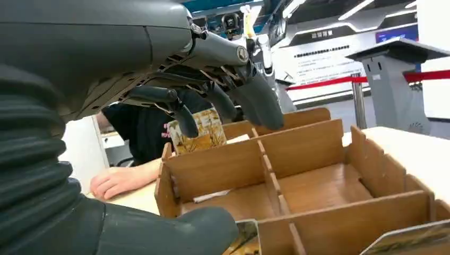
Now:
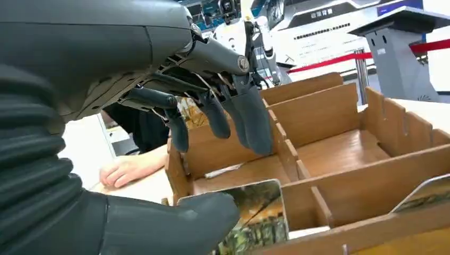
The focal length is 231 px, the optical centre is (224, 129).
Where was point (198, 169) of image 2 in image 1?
[187, 193]
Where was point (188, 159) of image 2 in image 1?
[178, 182]
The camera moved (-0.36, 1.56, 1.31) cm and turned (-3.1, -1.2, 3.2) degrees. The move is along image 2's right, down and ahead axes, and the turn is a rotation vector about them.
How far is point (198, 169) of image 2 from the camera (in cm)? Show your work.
Match in image 1: (187, 193)
Lens distortion: small
With the camera's turn undone = (187, 193) rotated by (3.1, 1.2, -3.2) degrees = (196, 181)
Disparity in y = 181 − 169 = 12 px
Pixels from centre = 181 − 129 = 52 px
Depth = (focal length × move down − pixels from centre × move ahead) ÷ disparity = (231 × 1.56 − 52 × 1.31) ÷ 12 = (360.36 − 68.12) ÷ 12 = 292.24 ÷ 12 = 24.4 cm
